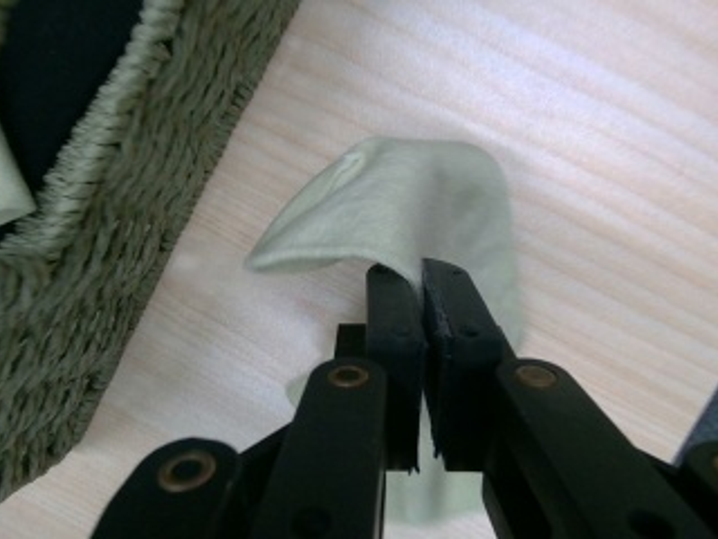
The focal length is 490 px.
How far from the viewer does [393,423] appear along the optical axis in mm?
82

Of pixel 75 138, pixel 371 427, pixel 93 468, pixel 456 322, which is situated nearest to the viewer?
pixel 371 427

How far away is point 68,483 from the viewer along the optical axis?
0.194 meters

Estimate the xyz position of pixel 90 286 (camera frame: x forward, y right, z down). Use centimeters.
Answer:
(13.8, -7.5, 0.5)

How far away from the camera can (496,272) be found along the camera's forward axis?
0.556 feet

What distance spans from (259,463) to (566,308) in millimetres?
138

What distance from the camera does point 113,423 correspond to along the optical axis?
190mm

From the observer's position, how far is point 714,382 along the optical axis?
0.556ft

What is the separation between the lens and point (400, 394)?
0.082m

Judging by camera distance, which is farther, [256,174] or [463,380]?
[256,174]

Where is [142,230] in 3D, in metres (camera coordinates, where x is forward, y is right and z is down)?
(0.149, -0.065, -0.012)

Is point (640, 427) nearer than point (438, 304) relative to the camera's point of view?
No

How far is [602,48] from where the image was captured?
163mm

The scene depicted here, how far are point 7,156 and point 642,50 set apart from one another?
8.71 inches

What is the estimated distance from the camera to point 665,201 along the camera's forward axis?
0.166 metres

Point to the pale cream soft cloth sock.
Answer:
[404,207]

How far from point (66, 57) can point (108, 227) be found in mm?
79

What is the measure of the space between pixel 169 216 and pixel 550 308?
135 millimetres
